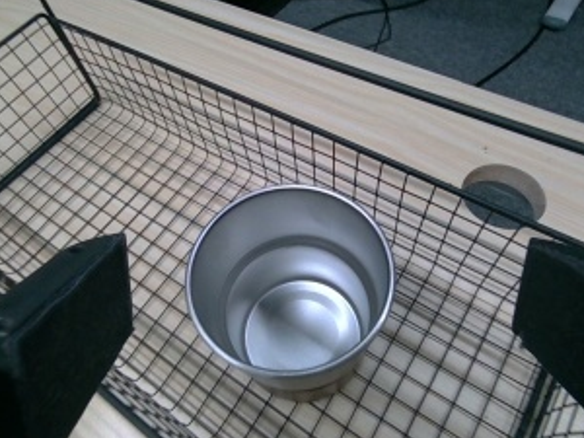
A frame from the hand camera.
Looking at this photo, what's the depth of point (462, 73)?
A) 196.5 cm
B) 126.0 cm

B

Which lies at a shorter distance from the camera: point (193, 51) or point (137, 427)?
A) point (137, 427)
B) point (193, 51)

A

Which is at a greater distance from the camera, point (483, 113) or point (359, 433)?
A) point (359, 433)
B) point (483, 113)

A

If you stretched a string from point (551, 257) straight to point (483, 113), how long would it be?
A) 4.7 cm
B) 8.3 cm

B

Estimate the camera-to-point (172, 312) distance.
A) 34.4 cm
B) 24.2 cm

B

